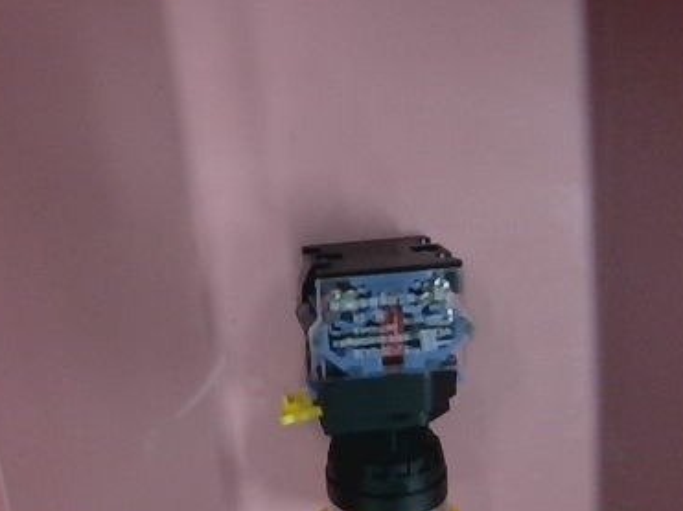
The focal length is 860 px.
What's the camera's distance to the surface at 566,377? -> Looks like 23.3 cm.
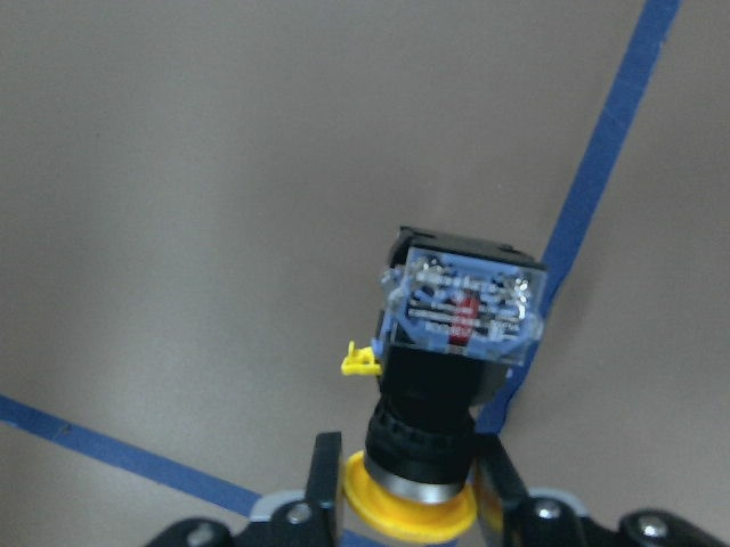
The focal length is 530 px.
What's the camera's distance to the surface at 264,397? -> Looks like 18.2 cm.
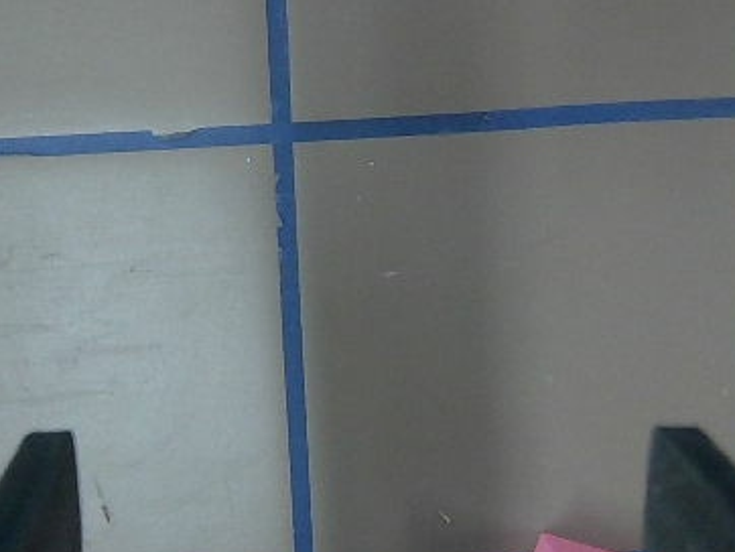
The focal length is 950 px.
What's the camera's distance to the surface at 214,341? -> Looks like 47.8 cm.
